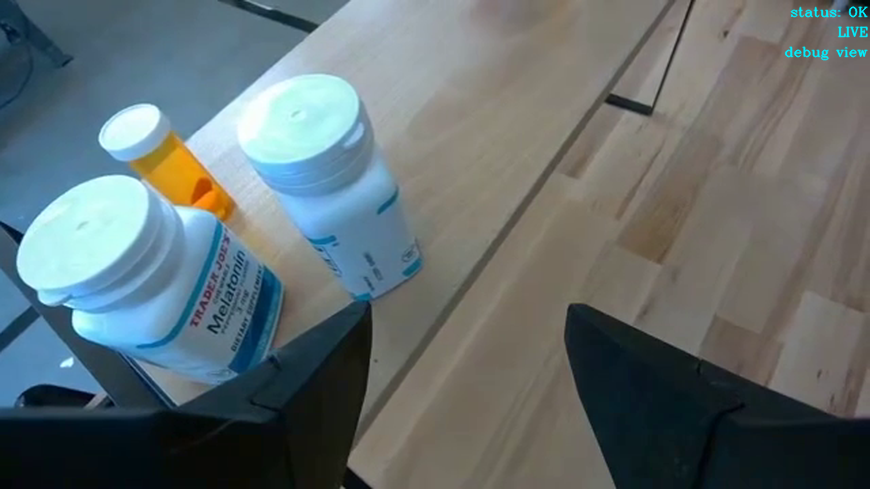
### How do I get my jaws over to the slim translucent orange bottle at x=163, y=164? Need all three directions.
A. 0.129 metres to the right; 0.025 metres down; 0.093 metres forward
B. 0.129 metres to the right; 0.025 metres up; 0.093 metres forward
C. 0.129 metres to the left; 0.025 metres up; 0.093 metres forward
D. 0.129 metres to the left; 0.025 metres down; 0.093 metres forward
C

